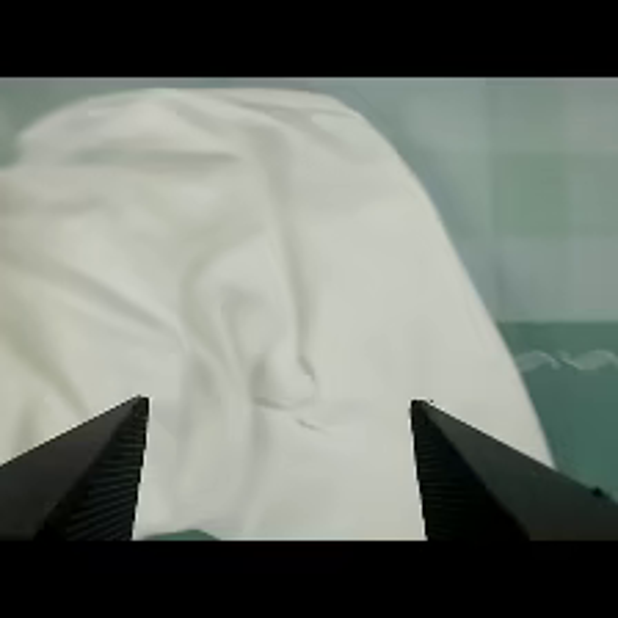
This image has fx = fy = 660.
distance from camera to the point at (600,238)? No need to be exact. 33 cm
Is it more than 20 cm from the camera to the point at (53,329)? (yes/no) yes
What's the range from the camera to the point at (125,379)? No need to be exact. 27 cm
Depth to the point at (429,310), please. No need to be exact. 31 cm
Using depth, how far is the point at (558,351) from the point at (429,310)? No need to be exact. 8 cm
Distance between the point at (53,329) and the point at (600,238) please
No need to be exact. 26 cm
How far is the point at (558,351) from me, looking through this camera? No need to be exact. 33 cm
